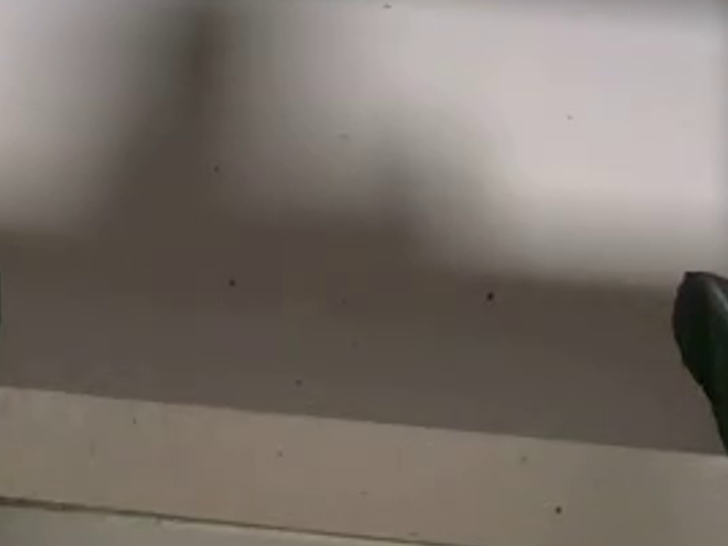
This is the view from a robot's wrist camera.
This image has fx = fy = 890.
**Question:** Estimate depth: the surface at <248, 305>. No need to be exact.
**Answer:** 0.28 meters.

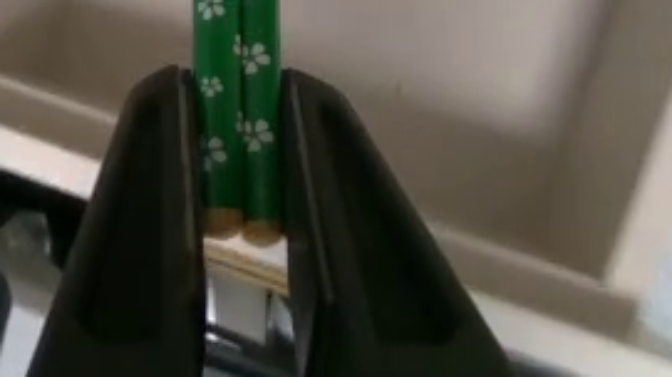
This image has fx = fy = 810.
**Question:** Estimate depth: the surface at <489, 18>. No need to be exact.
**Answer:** 0.51 meters.

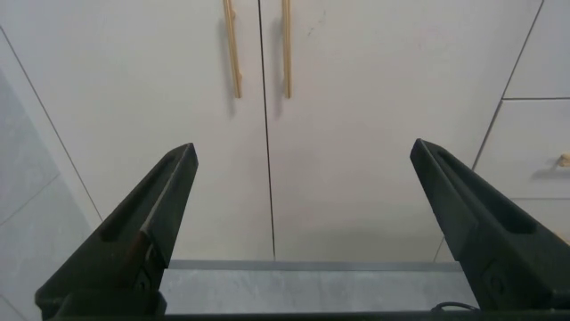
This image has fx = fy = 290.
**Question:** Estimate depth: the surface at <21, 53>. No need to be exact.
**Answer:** 0.45 meters.

